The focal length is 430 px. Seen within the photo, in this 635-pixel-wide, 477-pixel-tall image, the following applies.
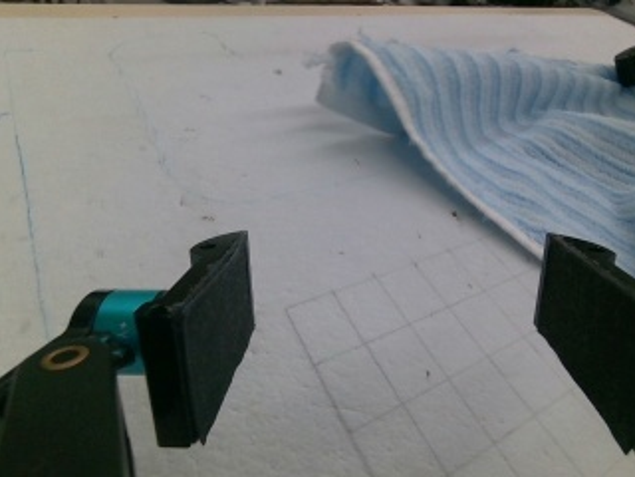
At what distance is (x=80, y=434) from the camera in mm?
51

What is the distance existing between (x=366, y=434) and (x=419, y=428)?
0.057ft

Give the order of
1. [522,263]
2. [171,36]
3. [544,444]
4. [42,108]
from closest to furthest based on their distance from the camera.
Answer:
1. [544,444]
2. [522,263]
3. [42,108]
4. [171,36]

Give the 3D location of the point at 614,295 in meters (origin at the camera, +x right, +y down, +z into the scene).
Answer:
(0.052, 0.010, 0.071)

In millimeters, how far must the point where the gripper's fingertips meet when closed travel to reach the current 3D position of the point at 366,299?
54

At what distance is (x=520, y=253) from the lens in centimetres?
19.2

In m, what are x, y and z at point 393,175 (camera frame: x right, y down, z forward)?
(0.040, -0.032, 0.220)

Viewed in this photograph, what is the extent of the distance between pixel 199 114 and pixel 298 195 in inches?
3.15

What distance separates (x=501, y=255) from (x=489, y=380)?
6.5 cm

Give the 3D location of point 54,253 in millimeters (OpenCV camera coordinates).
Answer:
(-93, 5, 159)

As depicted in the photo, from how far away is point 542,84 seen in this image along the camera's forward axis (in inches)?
10.32

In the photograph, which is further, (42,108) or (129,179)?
(42,108)

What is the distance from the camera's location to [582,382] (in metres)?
0.079

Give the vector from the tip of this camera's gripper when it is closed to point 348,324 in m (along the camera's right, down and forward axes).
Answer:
(-0.009, 0.025, 0.042)

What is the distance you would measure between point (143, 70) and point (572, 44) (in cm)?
42.0

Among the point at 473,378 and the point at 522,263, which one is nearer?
the point at 473,378

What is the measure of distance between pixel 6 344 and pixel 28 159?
0.092 m

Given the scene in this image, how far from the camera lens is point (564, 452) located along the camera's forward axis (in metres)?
0.130

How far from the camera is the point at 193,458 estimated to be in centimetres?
11.8

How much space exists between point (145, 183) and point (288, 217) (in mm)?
63

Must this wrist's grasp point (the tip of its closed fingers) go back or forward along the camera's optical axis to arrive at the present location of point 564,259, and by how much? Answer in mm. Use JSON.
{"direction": "back", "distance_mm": 24}

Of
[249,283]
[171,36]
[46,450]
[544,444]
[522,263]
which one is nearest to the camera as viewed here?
[46,450]

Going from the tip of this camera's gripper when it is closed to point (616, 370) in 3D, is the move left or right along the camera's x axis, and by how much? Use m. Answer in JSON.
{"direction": "right", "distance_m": 0.032}

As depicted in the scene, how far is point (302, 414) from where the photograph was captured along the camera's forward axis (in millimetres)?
129

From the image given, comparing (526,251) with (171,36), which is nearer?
(526,251)

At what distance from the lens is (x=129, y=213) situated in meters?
0.178

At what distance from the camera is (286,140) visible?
0.752ft
